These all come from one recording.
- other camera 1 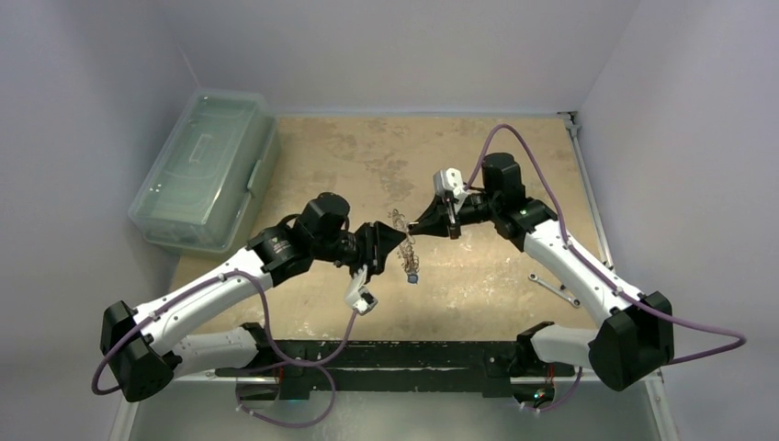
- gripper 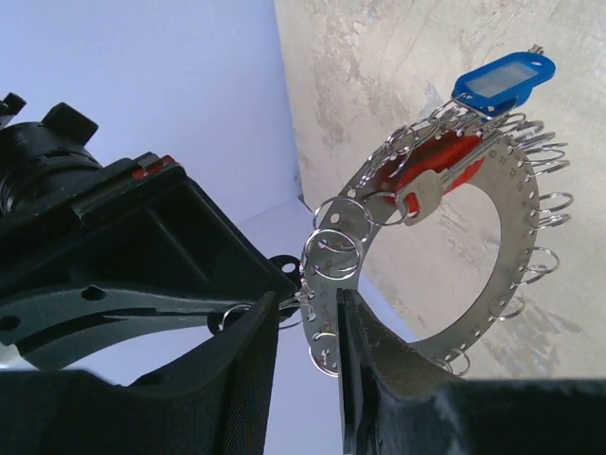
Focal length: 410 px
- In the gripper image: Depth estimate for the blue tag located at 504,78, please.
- about 6.2 inches
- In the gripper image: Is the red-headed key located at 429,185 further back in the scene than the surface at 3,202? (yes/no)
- no
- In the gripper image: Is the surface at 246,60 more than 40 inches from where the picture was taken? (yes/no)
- no
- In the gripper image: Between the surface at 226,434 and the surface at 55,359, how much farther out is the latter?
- about 4.8 inches
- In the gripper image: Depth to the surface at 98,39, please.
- about 23.0 inches
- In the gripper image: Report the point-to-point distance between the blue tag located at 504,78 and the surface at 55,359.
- about 9.0 inches
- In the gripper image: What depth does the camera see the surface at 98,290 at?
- about 6.9 inches
